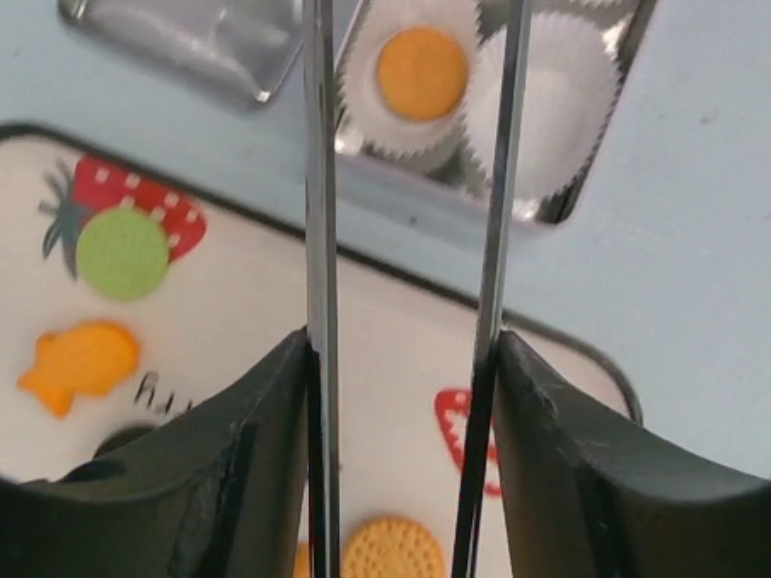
To withdraw sideways from the green disc, should the gripper move to the left or to the right? right
Does the round orange cookie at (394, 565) need to move down or up in the image so that it reaches the green disc? up
From the camera's view, to reach the green disc, which way must the round orange cookie travel horizontally? left
Moving forward 2.6 inches, would the gripper's fingertips stop short of the green disc? Yes
